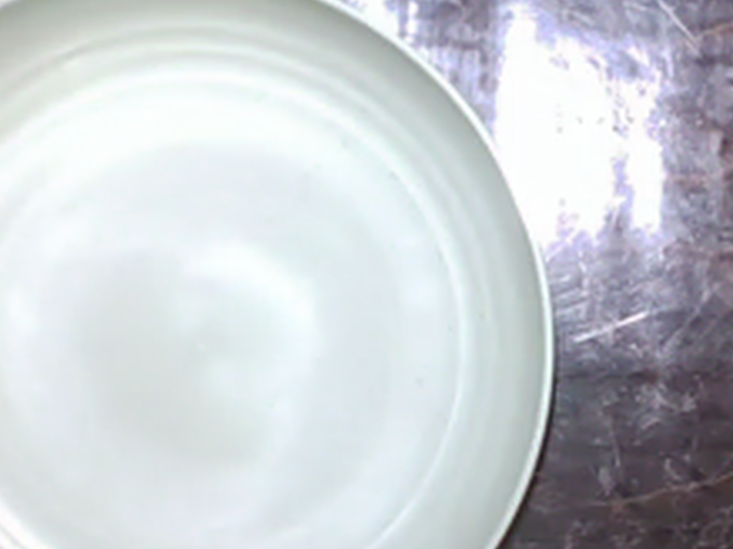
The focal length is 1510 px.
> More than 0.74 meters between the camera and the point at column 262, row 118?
no
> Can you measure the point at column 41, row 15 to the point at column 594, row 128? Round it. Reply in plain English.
I'd say 0.15 meters.
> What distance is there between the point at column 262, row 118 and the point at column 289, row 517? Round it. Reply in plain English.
About 0.11 meters apart.
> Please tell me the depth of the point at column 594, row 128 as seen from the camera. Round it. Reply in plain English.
0.42 meters or so.
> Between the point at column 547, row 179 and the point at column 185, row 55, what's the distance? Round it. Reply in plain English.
Just about 0.10 meters.
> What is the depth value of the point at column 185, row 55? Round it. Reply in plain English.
Close to 0.43 meters.
